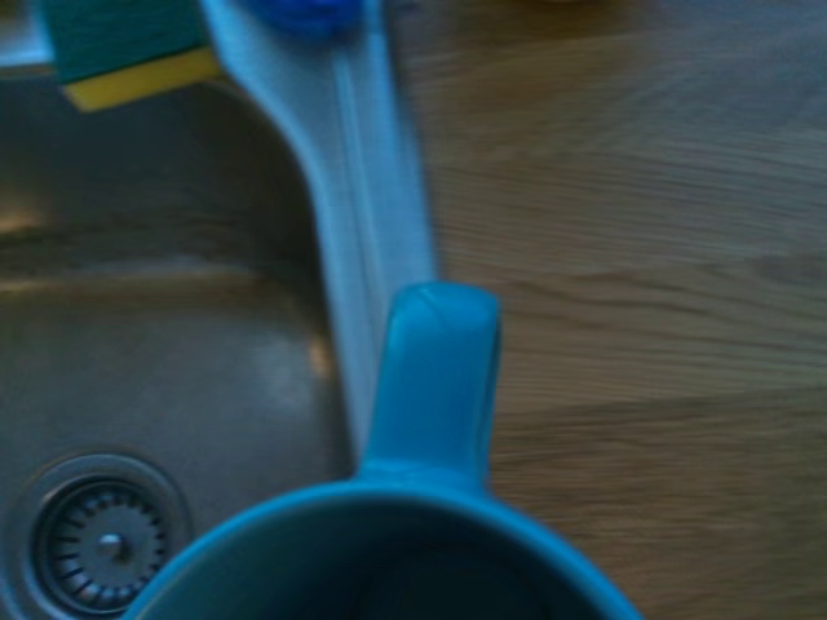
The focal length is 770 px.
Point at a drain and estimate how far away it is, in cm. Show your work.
Location: (101, 548)
Endpoints: (36, 547), (167, 547)
Apparent size = 167 - 36 = 131 px
Physical size ≈ 4.8 cm
Depth = focal length · physical size / apparent size = 770 · 4.8 / 131 = 28.2 cm
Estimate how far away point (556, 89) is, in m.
0.330
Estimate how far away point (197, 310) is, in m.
0.306
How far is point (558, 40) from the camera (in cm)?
33.5
